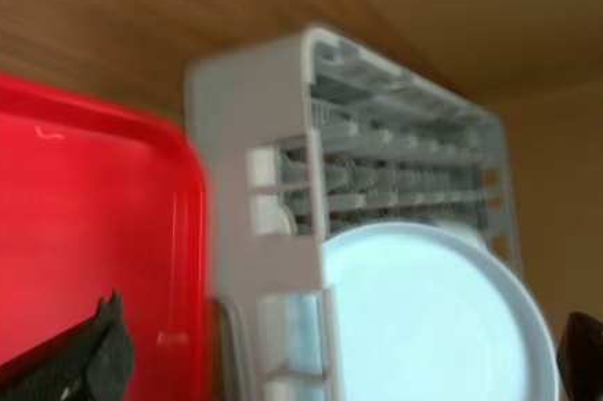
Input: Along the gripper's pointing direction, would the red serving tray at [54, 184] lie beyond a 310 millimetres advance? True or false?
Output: False.
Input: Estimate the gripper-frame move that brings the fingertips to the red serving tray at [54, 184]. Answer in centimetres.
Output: 15.7 centimetres to the left, then 3.8 centimetres down, then 14.3 centimetres forward.
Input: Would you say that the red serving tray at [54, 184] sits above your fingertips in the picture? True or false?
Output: True.
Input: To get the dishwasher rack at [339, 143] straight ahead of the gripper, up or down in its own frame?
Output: Down.
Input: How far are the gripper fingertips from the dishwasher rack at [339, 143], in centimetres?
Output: 30.7 centimetres.
